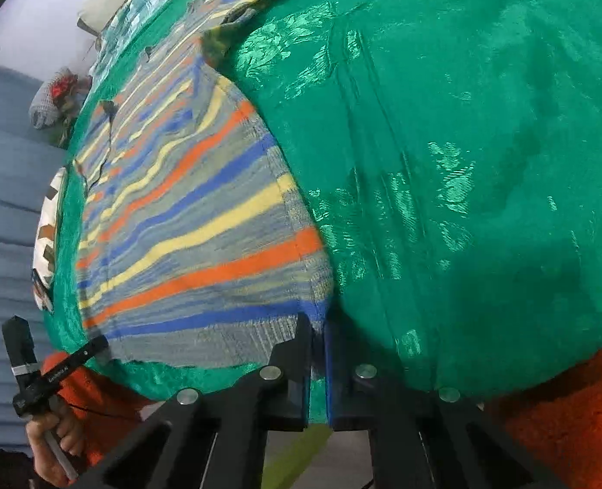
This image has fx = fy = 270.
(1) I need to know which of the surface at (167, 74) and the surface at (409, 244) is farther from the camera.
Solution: the surface at (167, 74)
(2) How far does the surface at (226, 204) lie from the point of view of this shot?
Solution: 145 millimetres
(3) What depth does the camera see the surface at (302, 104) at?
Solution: 131 millimetres
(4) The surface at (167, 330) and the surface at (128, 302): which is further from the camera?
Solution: the surface at (128, 302)
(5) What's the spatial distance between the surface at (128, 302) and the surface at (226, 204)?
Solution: 150 millimetres
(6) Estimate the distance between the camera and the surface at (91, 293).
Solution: 255 millimetres
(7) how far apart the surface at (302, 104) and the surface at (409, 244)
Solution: 93 millimetres
